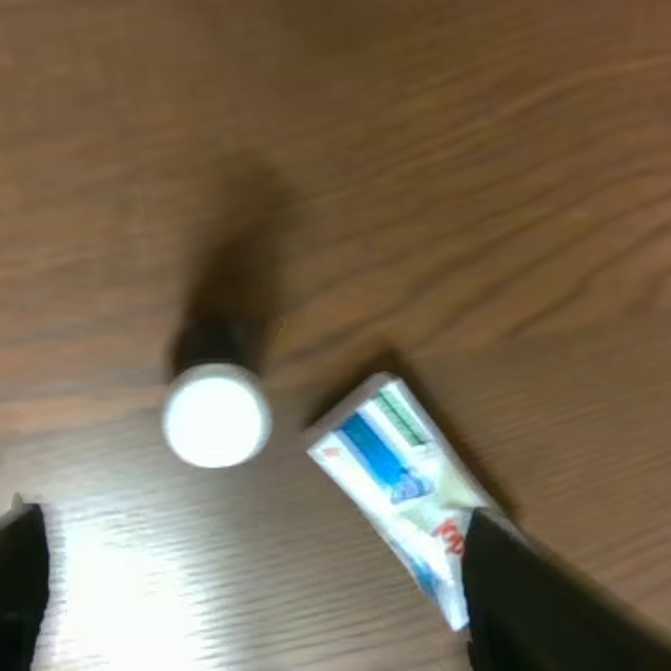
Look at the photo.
The white cap is roughly 1.2 inches across.
Measured from the camera, the white cap is 7.2 inches away.
